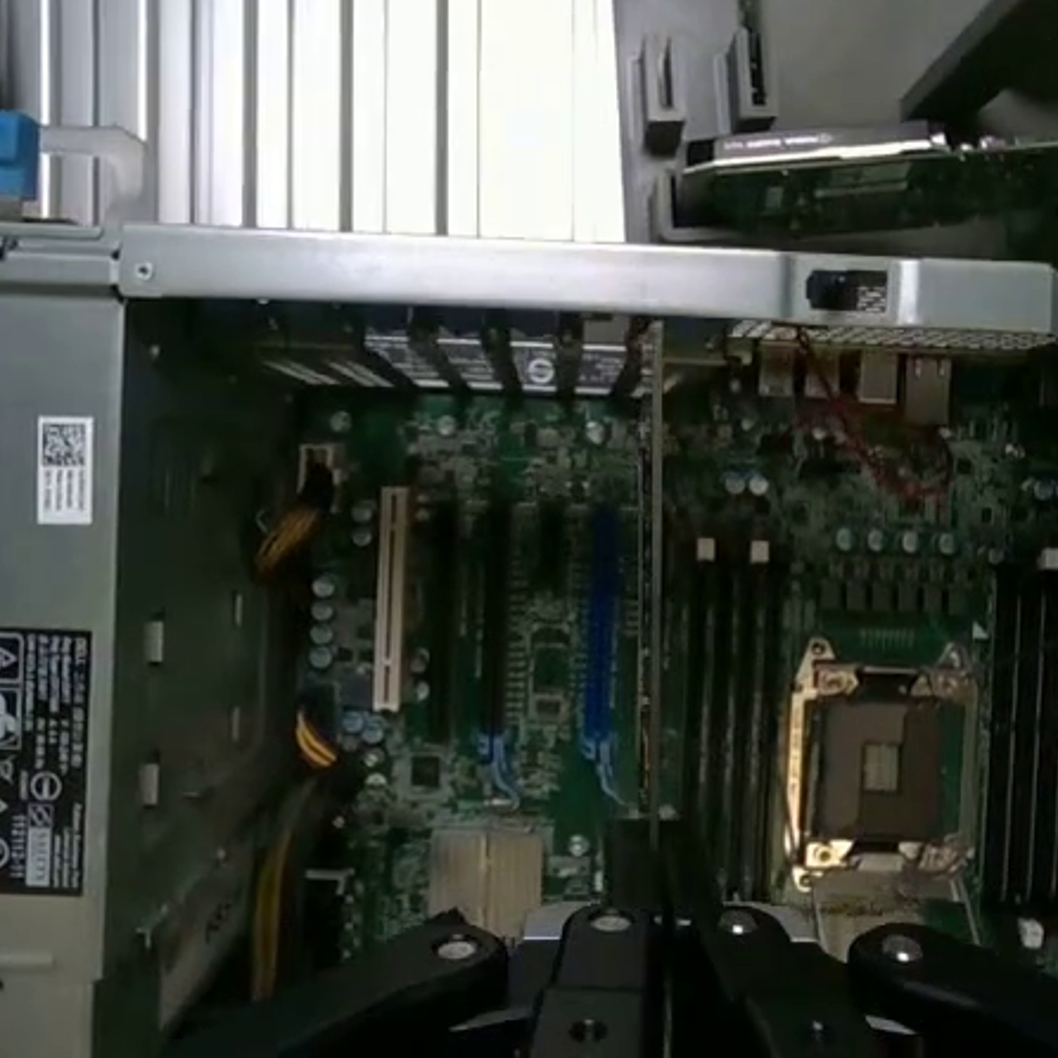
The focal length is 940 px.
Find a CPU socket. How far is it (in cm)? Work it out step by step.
Pixel: (878, 736)
Edges: (881, 667), (881, 871)
Span in pixels = 871 - 667 = 204 px
Physical span ≈ 8.2 cm
Distance = focal length · physical span / span in pixels = 940 · 8.2 / 204 = 37.8 cm
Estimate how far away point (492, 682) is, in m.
0.370
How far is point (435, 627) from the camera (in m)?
0.371
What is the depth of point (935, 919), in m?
0.377
